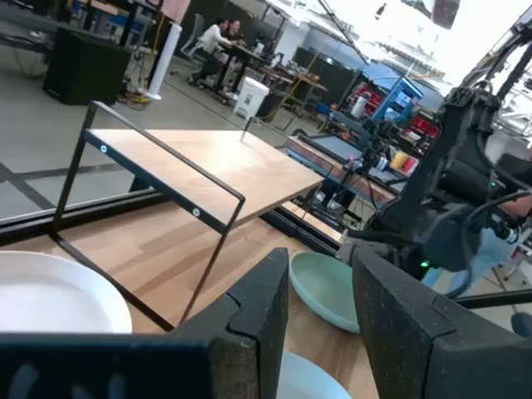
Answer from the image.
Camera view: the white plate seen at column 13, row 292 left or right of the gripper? Left
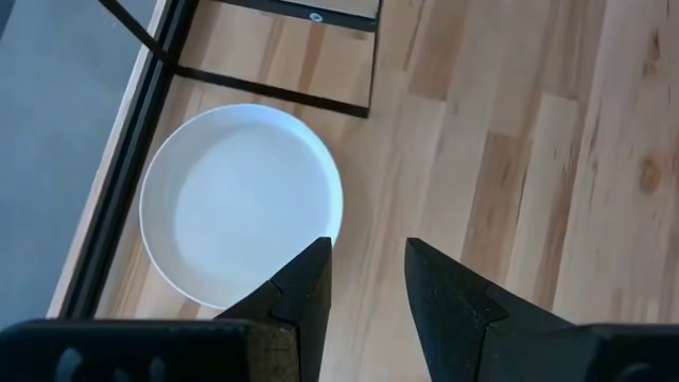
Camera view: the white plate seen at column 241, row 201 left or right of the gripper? Left
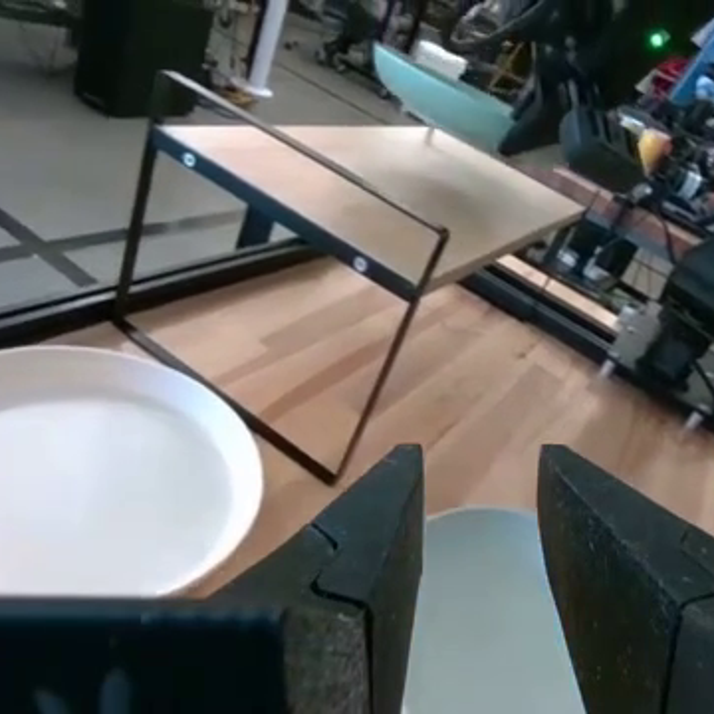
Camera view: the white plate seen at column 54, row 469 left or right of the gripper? Left
